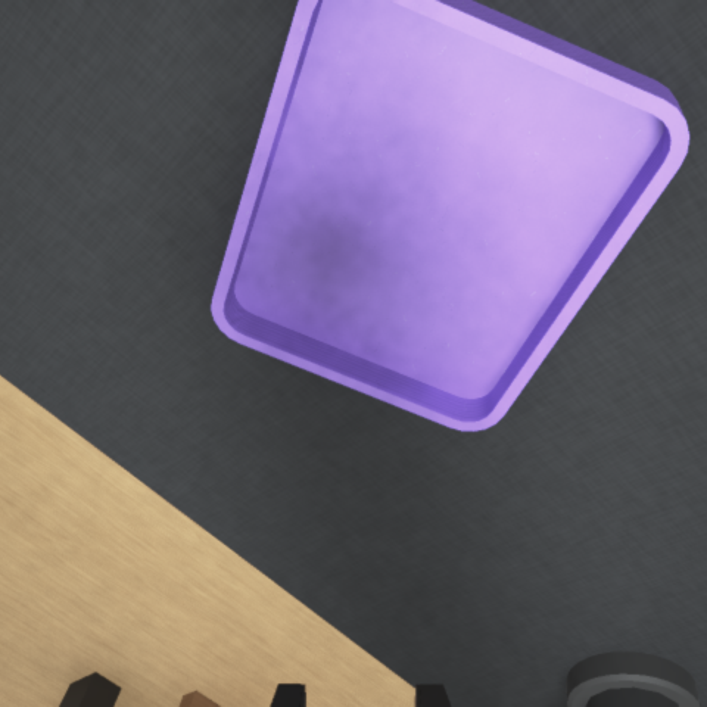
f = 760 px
Q1. How far left/right must the TCP travel to sit in line with the tray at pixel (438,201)? Report lengths in cm.
A1. 3.8 centimetres right

Q2. Straight-line distance, gripper fingertips to the spot at pixel (545,611)? Report lengths in cm.
A2. roughly 44.5 centimetres

Q3. How much more must the gripper move forward for its fingers to be level with the tray? Report lengths in cm.
A3. roughly 26.0 centimetres

Q4. does the gripper need to shift left to line up with the spot at pixel (609,595)
Return a boolean.
A4. false

Q5. How far is it, along the gripper's heading, from the fingertips to the spot at pixel (609,595)? Report lengths in cm.
A5. roughly 27.1 centimetres

